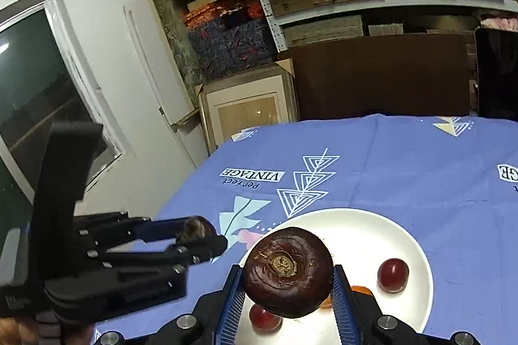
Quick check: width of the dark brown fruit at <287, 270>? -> 3.8 cm
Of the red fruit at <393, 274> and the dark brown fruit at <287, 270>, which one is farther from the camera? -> the red fruit
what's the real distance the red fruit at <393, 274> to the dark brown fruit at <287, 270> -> 21.7 cm
